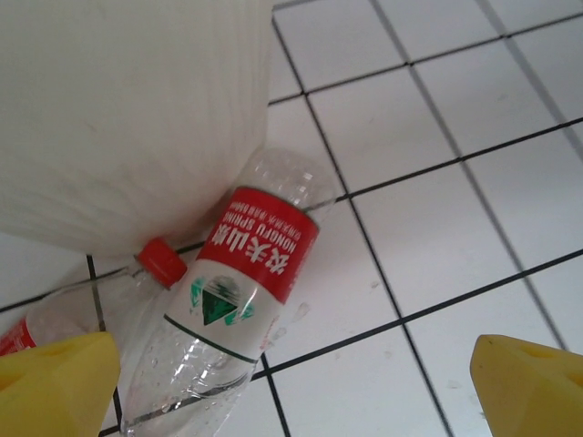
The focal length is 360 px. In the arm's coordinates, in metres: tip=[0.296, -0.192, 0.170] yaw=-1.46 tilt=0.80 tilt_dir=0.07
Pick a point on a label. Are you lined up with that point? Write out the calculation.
Label: at (231, 298)
Spot straight below the gripper: (282, 348)
Offset right in the picture ≈ -0.029 m
Offset up in the picture ≈ 0.025 m
Picture right, in the arm's axes = (cos(yaw), sin(yaw)) = (cos(-1.46), sin(-1.46)) = (0.111, -0.994)
Picture up, in the arm's axes = (-sin(yaw), cos(yaw)) = (0.994, 0.111)
Move = offset right × picture right + offset up × picture up = -0.029 × (0.111, -0.994) + 0.025 × (0.994, 0.111) = (0.022, 0.032) m
New position = tip + move = (0.296, -0.192) + (0.022, 0.032) = (0.318, -0.160) m
Distance to move = √(0.022² + 0.032²) = 0.039 m
Lined up (within 0.02 m)? 0.039 ≥ 0.02, so no
